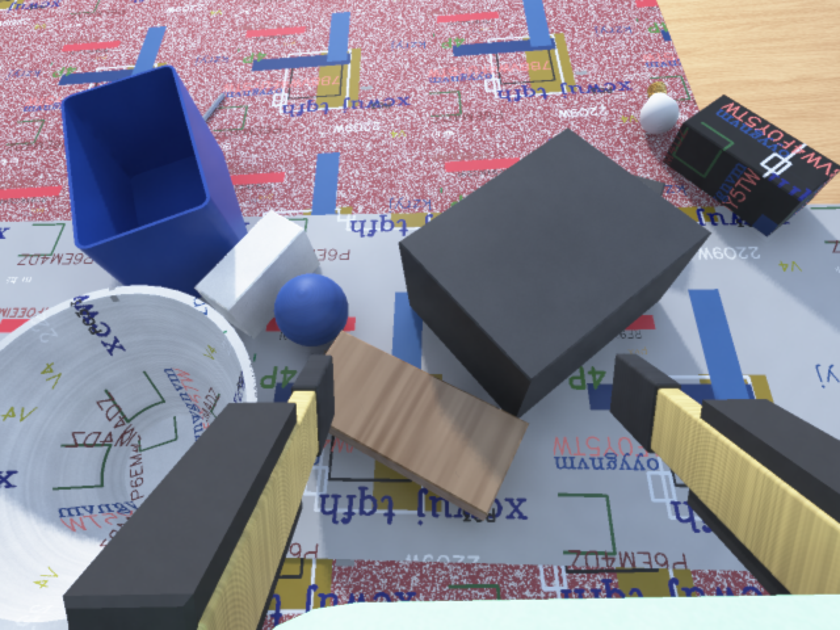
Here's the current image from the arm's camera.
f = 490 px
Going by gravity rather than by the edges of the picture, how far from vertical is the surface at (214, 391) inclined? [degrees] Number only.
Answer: 31
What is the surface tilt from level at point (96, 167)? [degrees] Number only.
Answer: 90
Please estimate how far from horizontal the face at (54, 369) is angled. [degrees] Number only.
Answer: 60
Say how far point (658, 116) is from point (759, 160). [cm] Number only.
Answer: 7.0
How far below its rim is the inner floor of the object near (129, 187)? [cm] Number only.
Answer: 6.6
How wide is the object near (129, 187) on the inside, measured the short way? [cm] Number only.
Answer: 6.4
